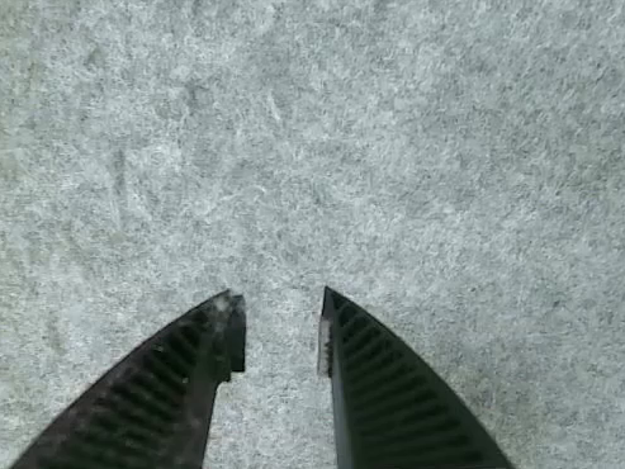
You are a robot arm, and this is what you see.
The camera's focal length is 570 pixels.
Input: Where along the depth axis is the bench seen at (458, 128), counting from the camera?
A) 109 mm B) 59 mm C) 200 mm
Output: C)
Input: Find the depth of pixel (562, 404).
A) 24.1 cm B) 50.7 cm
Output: A)
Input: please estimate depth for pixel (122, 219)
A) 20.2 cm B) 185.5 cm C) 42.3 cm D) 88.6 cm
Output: A)
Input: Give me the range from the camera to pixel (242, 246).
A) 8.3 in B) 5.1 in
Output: A)
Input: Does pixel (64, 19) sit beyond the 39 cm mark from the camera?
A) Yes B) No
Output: B)
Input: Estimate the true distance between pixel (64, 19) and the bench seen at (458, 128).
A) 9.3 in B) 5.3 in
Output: B)
